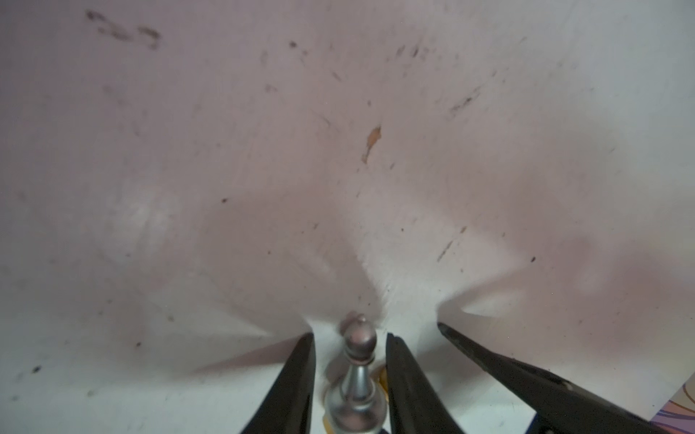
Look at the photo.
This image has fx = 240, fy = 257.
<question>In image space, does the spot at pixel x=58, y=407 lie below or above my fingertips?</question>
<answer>below</answer>
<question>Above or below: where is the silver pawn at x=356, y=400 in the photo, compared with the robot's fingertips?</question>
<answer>below</answer>
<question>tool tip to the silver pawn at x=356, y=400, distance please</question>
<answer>0.025 m</answer>
